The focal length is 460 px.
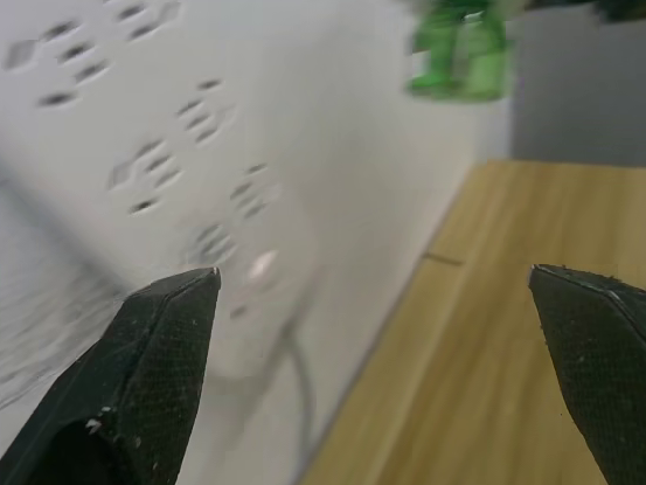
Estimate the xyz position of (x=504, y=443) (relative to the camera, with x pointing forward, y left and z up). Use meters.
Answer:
(0.342, -0.138, -0.153)

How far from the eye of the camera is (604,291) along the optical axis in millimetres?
76

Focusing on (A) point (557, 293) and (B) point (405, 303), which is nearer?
(A) point (557, 293)

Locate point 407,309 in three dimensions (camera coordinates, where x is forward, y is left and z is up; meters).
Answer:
(0.470, -0.087, -0.069)

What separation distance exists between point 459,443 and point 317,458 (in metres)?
0.113

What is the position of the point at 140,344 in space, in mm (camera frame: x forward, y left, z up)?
(68, 27, -15)

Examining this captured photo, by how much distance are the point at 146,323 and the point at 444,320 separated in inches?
16.05

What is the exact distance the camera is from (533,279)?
0.103 m

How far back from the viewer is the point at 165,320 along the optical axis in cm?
7.4

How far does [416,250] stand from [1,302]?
0.409 metres

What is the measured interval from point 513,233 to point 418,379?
223mm

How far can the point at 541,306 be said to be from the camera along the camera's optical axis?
99mm

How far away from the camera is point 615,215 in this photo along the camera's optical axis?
0.506m

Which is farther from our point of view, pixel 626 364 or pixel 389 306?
pixel 389 306

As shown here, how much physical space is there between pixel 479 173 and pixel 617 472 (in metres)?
0.608

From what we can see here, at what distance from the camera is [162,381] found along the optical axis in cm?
7.0

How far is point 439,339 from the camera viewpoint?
43.1 centimetres

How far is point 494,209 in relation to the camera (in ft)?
1.847

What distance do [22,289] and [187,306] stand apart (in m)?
0.100

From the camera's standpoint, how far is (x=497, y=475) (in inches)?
12.84

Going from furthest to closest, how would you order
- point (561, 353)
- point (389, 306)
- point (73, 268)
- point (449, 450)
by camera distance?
1. point (389, 306)
2. point (449, 450)
3. point (73, 268)
4. point (561, 353)

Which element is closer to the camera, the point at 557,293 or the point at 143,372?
the point at 143,372

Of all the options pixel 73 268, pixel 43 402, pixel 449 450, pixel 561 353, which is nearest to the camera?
pixel 43 402
